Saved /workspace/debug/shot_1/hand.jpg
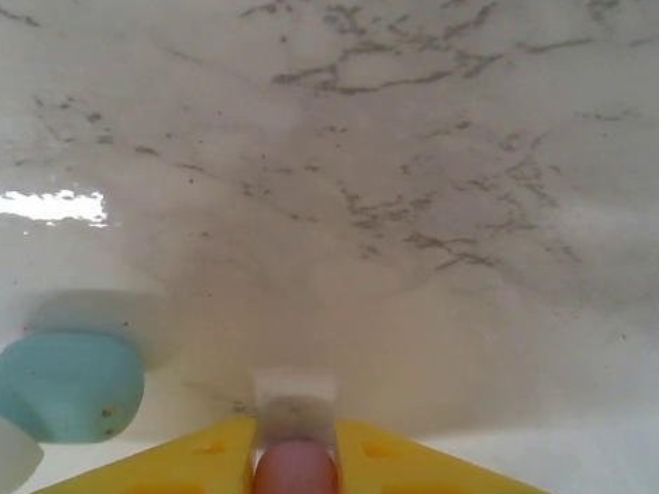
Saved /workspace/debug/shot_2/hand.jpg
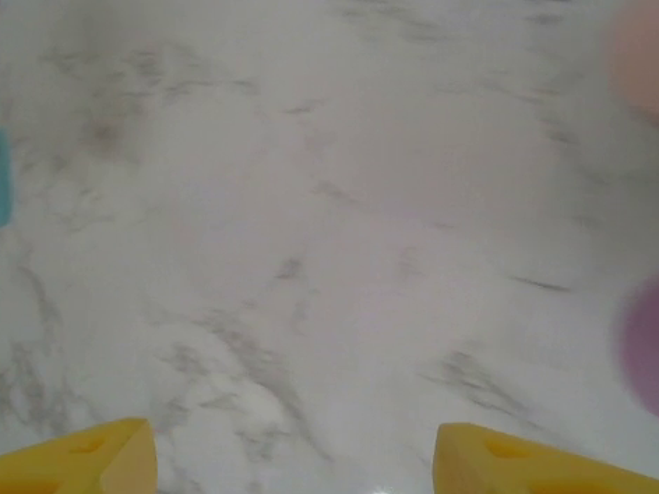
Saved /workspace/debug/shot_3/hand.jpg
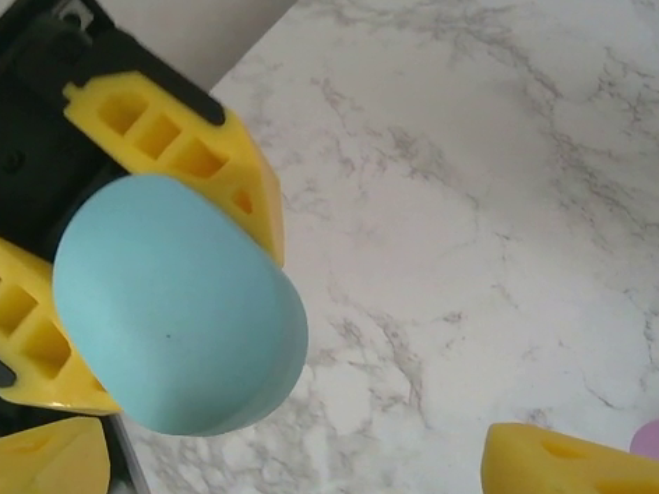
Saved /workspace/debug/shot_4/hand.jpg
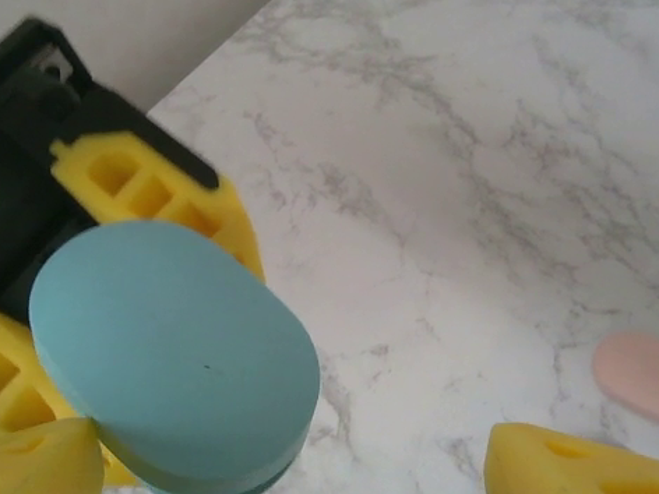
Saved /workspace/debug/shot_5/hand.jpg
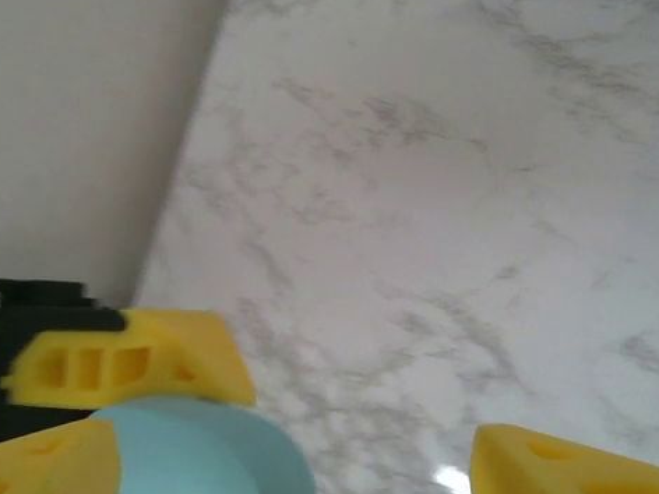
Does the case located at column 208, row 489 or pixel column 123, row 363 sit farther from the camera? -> Pixel column 123, row 363
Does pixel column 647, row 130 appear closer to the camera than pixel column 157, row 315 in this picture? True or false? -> False
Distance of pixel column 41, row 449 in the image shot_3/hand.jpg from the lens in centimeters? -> 7.6cm
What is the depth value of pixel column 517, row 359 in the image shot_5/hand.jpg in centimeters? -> 36.4cm
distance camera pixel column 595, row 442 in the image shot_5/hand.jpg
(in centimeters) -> 32.6cm
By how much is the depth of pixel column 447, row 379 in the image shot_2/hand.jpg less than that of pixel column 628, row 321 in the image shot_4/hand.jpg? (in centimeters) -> 17.1cm
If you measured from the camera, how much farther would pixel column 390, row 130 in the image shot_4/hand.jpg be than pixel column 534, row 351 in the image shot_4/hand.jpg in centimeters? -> 14.9cm
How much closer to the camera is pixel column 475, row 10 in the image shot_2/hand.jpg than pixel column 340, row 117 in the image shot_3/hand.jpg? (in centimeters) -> 36.1cm
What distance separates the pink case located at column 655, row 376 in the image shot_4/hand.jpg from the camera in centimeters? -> 33.2cm
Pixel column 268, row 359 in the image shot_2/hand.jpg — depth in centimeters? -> 24.1cm
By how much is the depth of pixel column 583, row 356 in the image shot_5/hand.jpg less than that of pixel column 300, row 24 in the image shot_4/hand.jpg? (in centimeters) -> 33.0cm
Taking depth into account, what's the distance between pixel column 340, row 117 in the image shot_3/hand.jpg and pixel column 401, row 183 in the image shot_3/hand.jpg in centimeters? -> 12.0cm
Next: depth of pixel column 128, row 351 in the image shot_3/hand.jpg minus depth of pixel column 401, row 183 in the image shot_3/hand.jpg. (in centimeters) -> -37.9cm
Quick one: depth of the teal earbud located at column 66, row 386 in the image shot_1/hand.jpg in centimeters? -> 7.3cm
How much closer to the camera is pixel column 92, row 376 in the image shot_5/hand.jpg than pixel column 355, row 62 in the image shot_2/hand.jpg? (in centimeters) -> 8.7cm
